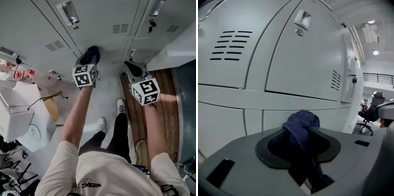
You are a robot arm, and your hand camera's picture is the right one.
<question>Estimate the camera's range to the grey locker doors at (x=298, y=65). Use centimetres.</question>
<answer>It's 10.4 centimetres away.</answer>
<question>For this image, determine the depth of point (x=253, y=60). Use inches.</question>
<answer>The depth is 2.6 inches.</answer>
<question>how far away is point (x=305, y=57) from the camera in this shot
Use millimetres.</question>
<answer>Point (x=305, y=57) sits about 107 millimetres away.</answer>
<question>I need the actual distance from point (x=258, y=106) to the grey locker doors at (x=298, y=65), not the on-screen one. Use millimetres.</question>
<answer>Around 105 millimetres.</answer>
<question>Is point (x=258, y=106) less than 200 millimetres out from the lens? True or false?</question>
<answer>True</answer>
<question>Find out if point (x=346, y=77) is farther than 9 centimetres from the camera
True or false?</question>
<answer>True</answer>
